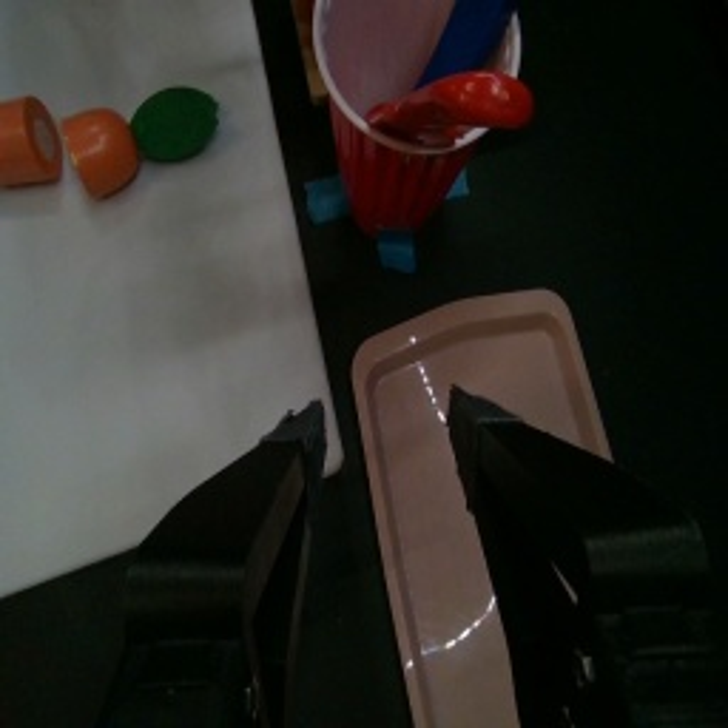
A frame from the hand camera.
- What's the distance to the red cup @ (393,180) from the camera position in millimeters? A rough figure will do. Use a full sentence.
- Seen from the camera, the red cup @ (393,180) lies at a depth of 223 mm.
- For the spot at pixel (496,211) and the pink tray @ (439,501), whose distance to the camera is larger? Use a full sentence.
- Of the spot at pixel (496,211) and the pink tray @ (439,501), the one sitting further away is the spot at pixel (496,211).
- How much distance separates the camera from the spot at pixel (427,445) in millimeters? A rough figure will do. Use a full sentence.
- The estimated depth of the spot at pixel (427,445) from the camera is 262 mm.
- camera to the spot at pixel (92,254) distance pls
[millimeters] A rough figure will do. Use a full sentence.
- The distance between the lens and the spot at pixel (92,254) is 277 mm.
- Is the spot at pixel (197,100) nearer than 700 mm to the camera or not? (yes/no)
- Yes
- Can you tell how far the spot at pixel (365,584) is from the camera in millimeters? A rough figure will do. Use a full sentence.
- Along the camera's viewing axis, the spot at pixel (365,584) is 242 mm out.
- what is distance of the spot at pixel (274,288) to the camera
[millimeters] A rough figure will do. Use a full sentence.
- The camera sees the spot at pixel (274,288) at a depth of 279 mm.
